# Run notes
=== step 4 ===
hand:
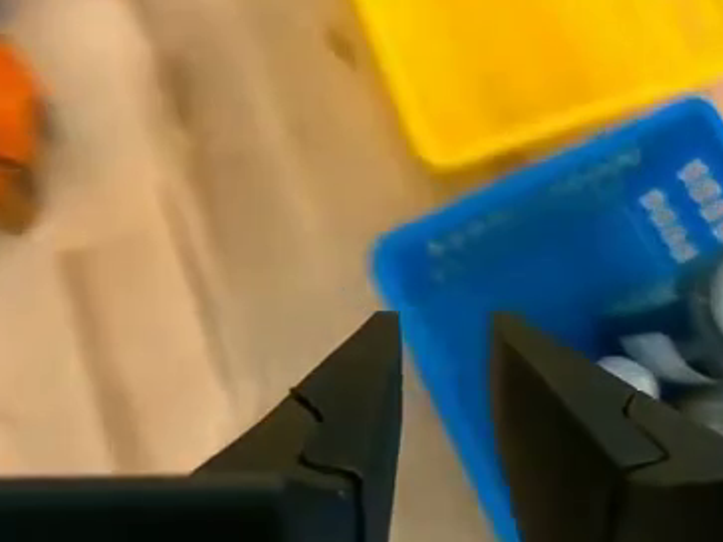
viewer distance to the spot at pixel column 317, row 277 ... 23.8 centimetres
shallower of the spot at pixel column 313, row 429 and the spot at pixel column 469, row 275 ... the spot at pixel column 313, row 429
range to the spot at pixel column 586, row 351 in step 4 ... 22.6 centimetres
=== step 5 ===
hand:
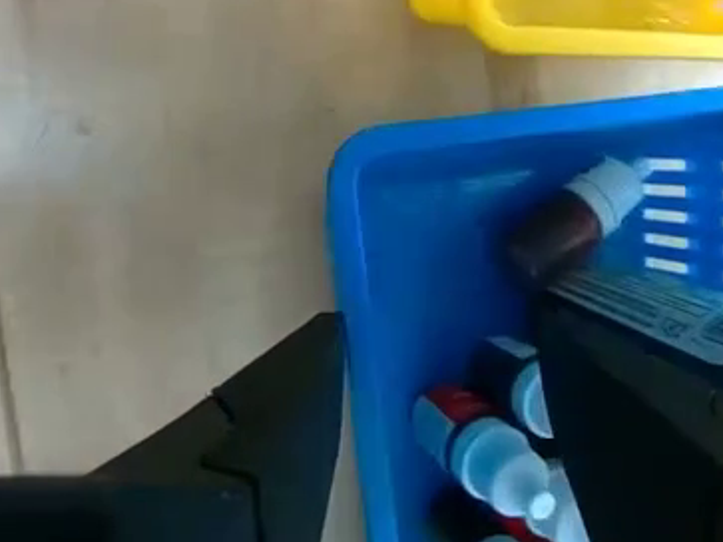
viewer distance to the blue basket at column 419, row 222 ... 16.4 centimetres
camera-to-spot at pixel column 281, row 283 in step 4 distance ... 23.8 centimetres
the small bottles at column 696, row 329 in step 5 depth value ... 12.7 centimetres
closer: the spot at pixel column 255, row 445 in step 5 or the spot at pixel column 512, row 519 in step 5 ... the spot at pixel column 255, row 445 in step 5
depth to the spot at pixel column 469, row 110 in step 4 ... 24.5 centimetres
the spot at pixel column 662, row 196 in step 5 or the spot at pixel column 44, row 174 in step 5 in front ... the spot at pixel column 44, row 174 in step 5
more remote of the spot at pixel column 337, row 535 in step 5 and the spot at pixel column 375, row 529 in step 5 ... the spot at pixel column 337, row 535 in step 5
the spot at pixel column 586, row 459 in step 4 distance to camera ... 6.7 centimetres
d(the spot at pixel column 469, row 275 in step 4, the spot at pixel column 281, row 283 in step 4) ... 6.7 centimetres
